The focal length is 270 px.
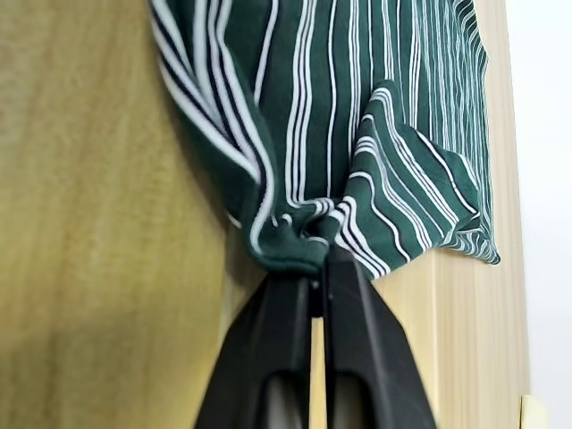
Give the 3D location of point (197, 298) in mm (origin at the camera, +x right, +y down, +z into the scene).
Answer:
(-31, 23, 91)

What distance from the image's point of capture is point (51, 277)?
0.077 meters

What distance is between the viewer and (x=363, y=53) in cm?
15.2

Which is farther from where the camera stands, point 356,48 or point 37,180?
point 356,48

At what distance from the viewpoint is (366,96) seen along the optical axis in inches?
6.06

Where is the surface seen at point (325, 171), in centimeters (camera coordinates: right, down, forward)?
(1.7, -2.7, 12.6)

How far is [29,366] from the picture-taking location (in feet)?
0.233

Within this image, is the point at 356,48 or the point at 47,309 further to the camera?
the point at 356,48

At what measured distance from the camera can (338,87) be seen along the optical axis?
13.6 cm

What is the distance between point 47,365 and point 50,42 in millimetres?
91

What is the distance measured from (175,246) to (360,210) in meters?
0.084

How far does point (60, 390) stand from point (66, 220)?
0.048m

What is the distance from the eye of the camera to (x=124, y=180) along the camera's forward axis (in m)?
0.082

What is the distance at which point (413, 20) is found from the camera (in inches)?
7.91

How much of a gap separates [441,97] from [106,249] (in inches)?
11.00

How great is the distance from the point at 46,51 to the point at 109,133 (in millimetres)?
28

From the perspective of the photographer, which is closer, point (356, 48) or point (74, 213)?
point (74, 213)

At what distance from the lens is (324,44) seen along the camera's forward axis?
128mm

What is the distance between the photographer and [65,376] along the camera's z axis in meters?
0.076

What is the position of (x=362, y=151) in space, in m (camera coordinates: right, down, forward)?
(0.037, -0.040, 0.137)

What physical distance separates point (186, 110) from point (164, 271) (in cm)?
5.4
